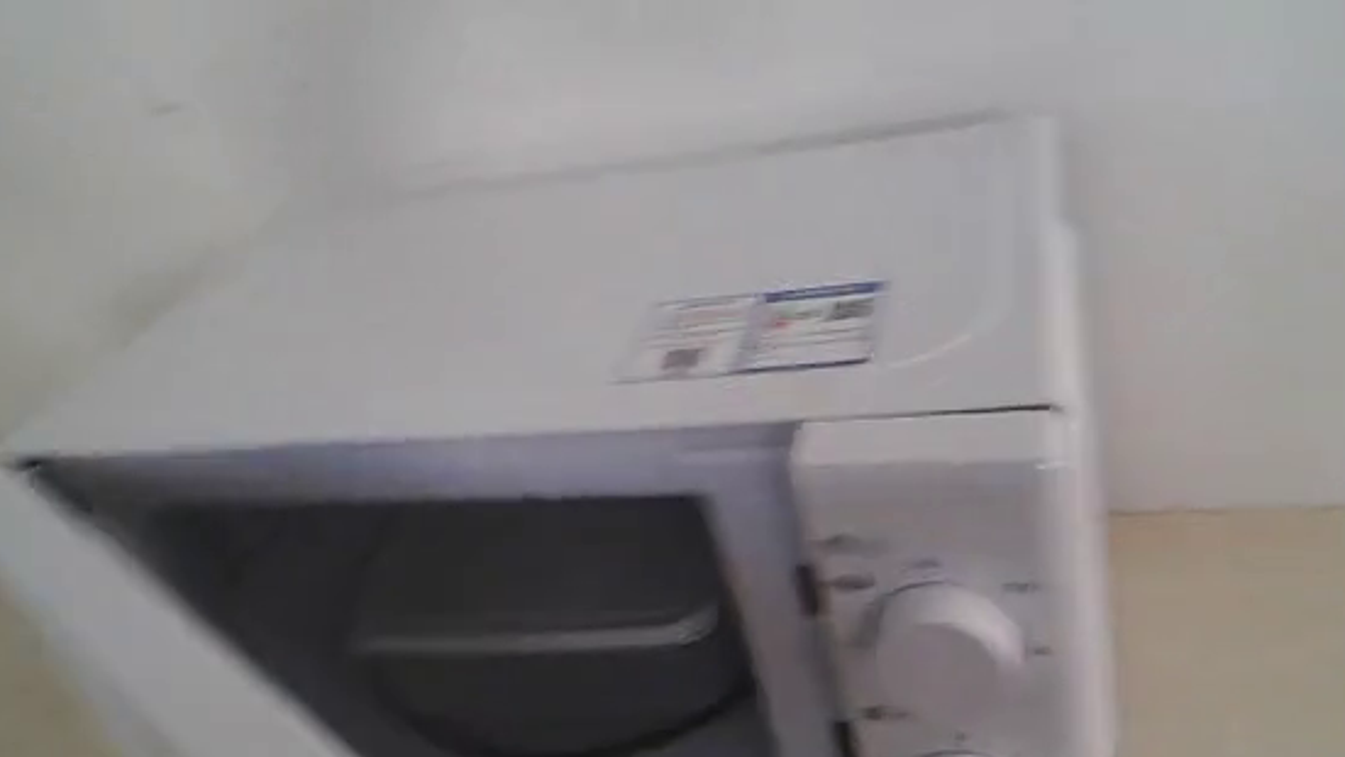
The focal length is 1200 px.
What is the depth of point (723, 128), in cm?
64.4
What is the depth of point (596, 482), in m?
0.427
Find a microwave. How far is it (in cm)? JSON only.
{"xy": [518, 494], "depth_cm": 44.3}
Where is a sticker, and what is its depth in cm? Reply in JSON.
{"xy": [789, 328], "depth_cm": 43.5}
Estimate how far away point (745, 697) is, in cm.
58.6
